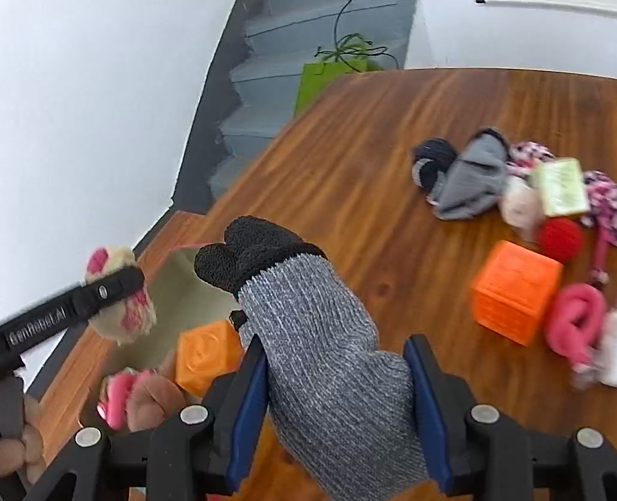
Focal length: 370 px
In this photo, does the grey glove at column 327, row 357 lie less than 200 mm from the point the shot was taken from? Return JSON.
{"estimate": true}
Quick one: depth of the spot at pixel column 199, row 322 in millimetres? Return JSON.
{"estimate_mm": 414}
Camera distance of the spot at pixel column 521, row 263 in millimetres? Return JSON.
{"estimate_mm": 243}
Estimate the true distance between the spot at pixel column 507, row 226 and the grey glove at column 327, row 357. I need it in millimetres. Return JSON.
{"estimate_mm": 301}
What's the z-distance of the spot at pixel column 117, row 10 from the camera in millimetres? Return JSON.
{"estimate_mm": 1218}
